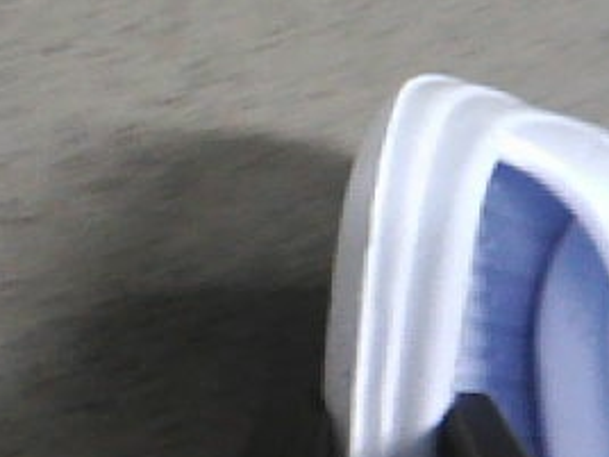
Q1. Which of pixel (353, 114) and pixel (101, 428) is at the greater distance from the camera?
A1. pixel (353, 114)

Q2. Let me know the depth of pixel (151, 105). I need it in cm. Just the number.
A2. 21.4

Q3. Camera distance of pixel (362, 212)? I need it in cm. Just the number.
A3. 12.4

Q4. From the camera's point of view, is pixel (12, 301) more than 14 cm away? True or false?
A4. true

Q5. what is distance of pixel (148, 28) to the camera
I need it in cm. Just the number.
A5. 22.1

